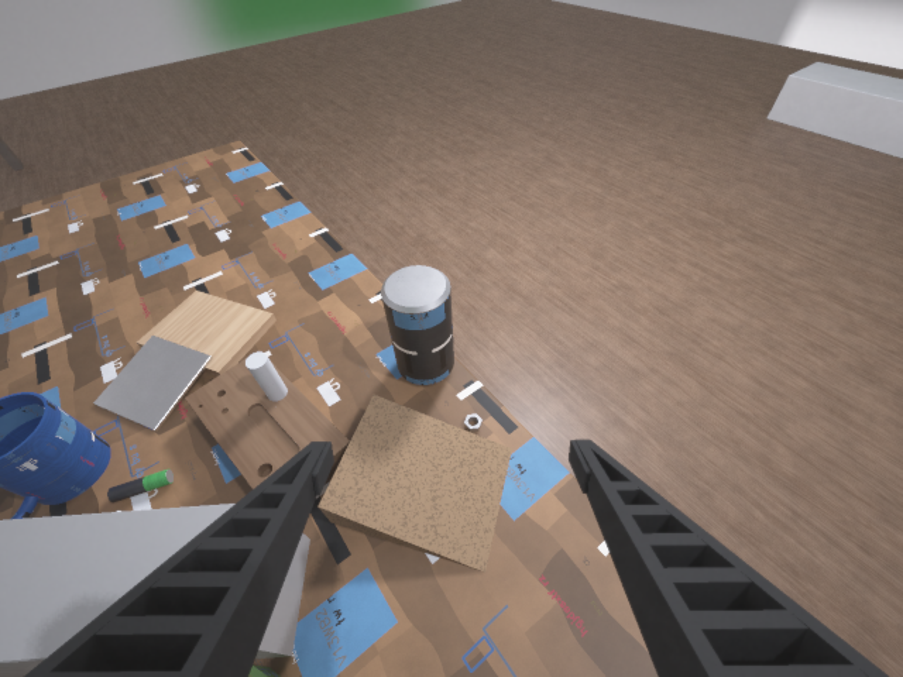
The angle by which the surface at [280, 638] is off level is 90 degrees.
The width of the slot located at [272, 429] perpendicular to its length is 1.5 cm.
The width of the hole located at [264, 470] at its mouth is 1.3 cm.
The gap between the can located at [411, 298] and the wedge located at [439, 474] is 4.5 cm.
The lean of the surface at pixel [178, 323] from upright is 90 degrees.
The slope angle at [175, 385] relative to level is 9 degrees.
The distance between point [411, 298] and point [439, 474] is 16.3 cm.
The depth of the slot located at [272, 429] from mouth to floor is 0.5 cm.
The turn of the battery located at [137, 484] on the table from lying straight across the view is 20 degrees.
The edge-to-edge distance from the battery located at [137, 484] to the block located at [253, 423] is 4.7 cm.
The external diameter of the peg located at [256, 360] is 2.0 cm.
